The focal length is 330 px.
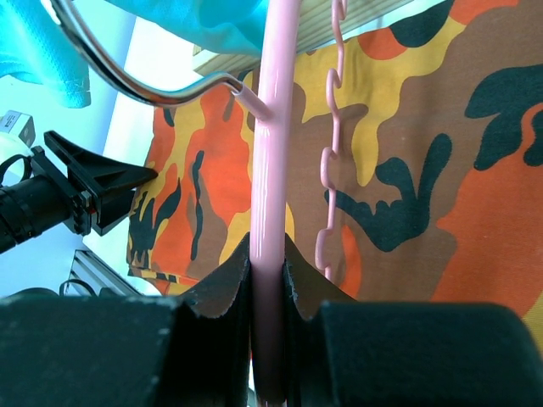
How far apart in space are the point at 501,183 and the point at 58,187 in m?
0.379

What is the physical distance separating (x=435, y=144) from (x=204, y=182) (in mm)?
217

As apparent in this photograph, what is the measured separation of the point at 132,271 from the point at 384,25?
36.6 centimetres

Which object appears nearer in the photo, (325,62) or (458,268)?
(458,268)

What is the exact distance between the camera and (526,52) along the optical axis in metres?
0.155

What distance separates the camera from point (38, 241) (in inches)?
25.73

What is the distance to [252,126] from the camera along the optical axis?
0.953ft

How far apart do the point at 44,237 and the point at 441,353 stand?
31.07 inches

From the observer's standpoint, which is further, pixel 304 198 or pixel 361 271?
pixel 304 198

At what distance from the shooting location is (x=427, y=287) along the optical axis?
0.166 metres

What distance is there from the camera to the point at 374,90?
21.4 cm

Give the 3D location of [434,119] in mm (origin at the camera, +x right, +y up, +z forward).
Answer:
(87, 45, 178)

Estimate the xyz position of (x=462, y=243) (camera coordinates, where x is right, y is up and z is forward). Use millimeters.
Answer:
(91, -19, 157)

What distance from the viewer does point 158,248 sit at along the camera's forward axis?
36.0 centimetres

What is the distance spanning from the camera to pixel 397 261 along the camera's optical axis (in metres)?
0.182

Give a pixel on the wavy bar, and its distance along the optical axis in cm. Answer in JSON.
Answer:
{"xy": [333, 144], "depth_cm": 22.7}

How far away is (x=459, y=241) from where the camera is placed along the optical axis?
6.22 inches

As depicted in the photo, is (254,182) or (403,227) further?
(403,227)
